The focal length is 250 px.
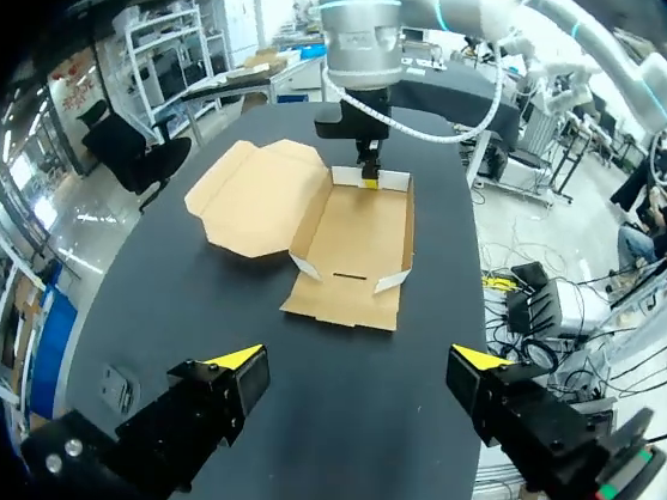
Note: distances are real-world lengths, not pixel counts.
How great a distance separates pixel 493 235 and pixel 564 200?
1.118 meters

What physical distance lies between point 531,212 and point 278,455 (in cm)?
201.6

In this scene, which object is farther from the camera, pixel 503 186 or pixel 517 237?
pixel 503 186

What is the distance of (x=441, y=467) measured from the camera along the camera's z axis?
0.596 ft

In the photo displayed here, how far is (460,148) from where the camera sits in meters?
1.758

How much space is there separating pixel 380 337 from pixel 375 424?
10.6 cm

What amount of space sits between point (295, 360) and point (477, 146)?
1481mm

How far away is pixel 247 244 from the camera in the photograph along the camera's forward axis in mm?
301

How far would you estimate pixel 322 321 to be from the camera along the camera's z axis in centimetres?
30.6

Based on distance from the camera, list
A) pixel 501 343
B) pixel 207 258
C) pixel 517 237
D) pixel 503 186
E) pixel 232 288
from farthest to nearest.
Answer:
pixel 503 186 → pixel 517 237 → pixel 501 343 → pixel 207 258 → pixel 232 288

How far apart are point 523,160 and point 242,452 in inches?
77.46

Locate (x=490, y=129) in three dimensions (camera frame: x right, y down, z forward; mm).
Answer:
(785, -639, 1007)

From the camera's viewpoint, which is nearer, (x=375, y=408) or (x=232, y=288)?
(x=375, y=408)

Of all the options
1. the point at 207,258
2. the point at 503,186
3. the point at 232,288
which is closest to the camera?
the point at 232,288

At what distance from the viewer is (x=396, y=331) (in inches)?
11.45

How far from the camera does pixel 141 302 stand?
33.6cm

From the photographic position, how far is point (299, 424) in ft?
0.753

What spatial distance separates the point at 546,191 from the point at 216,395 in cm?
220.4

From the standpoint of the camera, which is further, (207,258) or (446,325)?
(207,258)

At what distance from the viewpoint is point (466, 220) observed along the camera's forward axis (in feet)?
1.300

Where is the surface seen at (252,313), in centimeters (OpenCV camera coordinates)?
(-11.0, 8.4, 31.7)

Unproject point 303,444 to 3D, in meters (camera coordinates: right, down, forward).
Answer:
(-0.039, 0.211, 0.214)

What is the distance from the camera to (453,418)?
0.712ft
